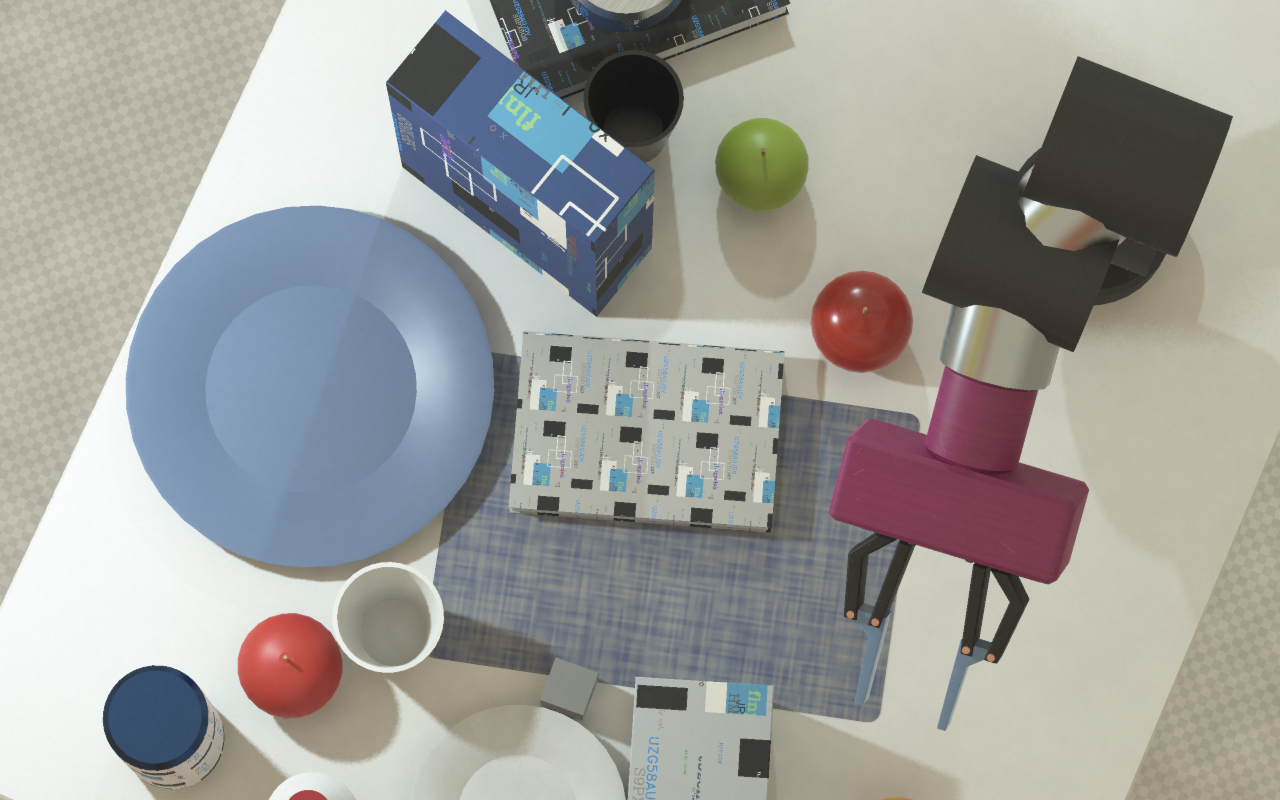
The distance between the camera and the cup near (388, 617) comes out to 2.87 metres.
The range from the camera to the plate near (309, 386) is 2.90 metres.
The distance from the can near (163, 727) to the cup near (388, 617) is 0.20 metres.
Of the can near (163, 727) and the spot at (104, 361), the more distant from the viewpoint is the spot at (104, 361).
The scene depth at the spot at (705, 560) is 2.88 metres.
